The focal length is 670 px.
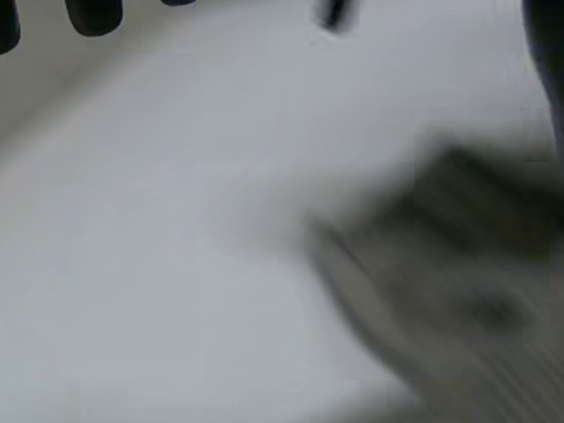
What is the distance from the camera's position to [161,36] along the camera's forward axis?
905 millimetres

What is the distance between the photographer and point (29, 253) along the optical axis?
524 millimetres

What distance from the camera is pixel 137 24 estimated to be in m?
0.895

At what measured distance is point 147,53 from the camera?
85.7 cm

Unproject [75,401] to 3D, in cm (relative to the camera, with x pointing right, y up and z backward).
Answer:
(-11.6, -10.7, -36.1)

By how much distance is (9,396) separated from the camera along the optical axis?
1.253ft

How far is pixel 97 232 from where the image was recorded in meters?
0.516

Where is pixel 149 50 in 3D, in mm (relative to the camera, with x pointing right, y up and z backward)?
(-174, 209, -868)

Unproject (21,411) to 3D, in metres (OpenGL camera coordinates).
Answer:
(-0.151, -0.116, -0.367)

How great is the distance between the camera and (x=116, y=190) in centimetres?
57.1

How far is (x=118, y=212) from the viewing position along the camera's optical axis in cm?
53.4

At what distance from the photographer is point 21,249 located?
1.742 ft
